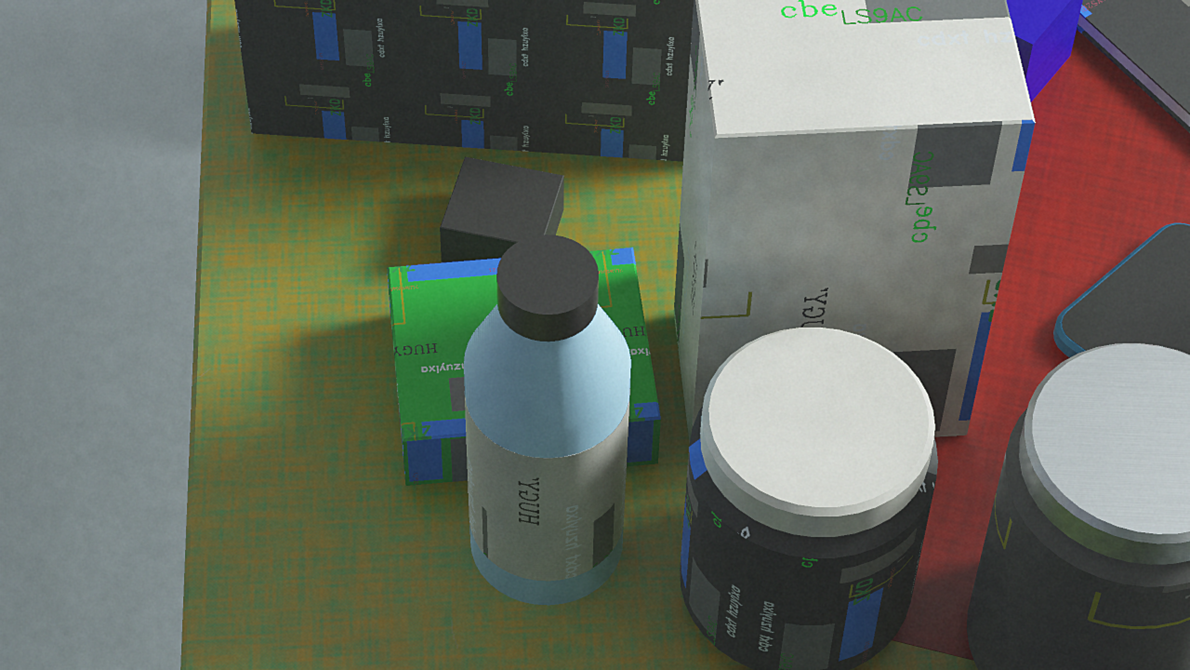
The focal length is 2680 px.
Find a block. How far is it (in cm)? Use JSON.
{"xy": [498, 209], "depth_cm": 95.9}
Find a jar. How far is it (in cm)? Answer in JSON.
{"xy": [807, 501], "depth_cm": 79.2}
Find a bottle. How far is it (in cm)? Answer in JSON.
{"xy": [547, 427], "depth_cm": 80.4}
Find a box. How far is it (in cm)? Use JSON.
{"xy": [850, 182], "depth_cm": 81.4}
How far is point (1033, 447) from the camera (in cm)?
78.1
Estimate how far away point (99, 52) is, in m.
1.919
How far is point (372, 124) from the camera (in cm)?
99.6
